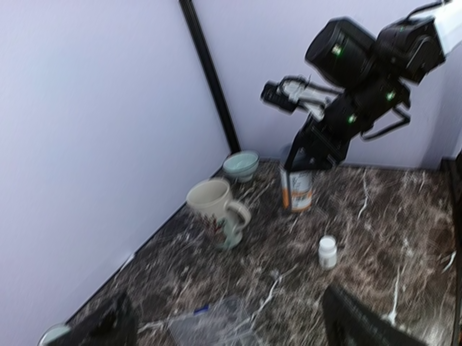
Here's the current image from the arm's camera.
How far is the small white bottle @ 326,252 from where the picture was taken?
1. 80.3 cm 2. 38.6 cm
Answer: 2. 38.6 cm
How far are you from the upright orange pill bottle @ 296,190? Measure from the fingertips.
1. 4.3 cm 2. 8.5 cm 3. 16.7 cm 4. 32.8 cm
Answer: 4. 32.8 cm
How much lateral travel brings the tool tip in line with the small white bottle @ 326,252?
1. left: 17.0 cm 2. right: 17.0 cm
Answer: 2. right: 17.0 cm
